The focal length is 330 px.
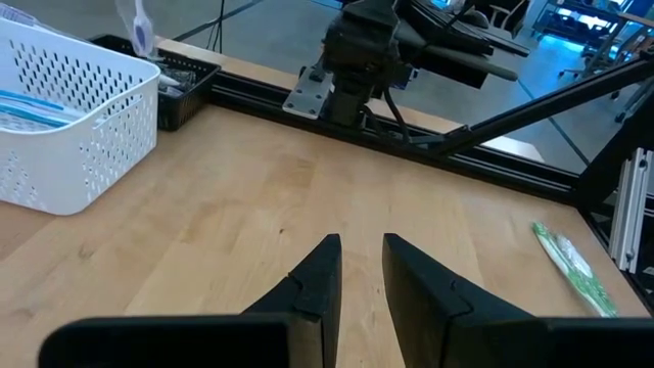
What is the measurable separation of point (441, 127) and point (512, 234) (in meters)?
0.233

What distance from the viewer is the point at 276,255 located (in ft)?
0.929

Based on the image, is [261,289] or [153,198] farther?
[153,198]

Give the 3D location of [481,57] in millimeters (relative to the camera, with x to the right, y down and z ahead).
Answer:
(335, -285, 724)

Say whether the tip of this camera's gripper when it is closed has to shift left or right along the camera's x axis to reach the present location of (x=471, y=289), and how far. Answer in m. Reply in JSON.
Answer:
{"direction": "right", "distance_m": 0.019}

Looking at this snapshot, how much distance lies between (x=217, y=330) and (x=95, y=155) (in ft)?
0.917

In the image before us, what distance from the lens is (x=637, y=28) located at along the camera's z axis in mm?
3797

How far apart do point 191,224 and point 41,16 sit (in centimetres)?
319.9

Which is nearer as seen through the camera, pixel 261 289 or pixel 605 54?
pixel 261 289

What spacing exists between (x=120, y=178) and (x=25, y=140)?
98 millimetres

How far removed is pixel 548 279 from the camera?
338 millimetres

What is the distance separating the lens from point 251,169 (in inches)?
14.28

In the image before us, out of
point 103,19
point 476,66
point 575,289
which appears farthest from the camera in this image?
point 103,19

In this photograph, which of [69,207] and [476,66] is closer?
[69,207]

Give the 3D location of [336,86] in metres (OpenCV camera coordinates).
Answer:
(0.009, -0.131, 0.429)

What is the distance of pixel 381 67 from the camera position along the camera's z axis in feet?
1.307

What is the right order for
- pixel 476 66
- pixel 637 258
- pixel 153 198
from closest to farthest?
pixel 153 198 < pixel 637 258 < pixel 476 66

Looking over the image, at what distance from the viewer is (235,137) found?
1.310 feet

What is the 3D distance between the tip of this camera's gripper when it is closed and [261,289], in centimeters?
17.0

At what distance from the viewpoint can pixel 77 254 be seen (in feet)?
0.794

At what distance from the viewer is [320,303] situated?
63 mm

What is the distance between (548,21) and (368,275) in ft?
18.198

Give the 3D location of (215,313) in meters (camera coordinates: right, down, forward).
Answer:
(-0.081, 0.089, 0.233)

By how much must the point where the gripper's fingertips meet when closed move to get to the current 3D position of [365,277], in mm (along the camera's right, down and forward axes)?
(21, 59, 177)

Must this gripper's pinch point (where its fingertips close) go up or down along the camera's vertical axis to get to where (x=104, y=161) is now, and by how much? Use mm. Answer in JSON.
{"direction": "up", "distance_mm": 40}

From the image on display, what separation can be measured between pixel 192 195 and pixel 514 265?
0.332 meters

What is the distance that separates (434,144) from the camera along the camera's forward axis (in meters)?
0.445
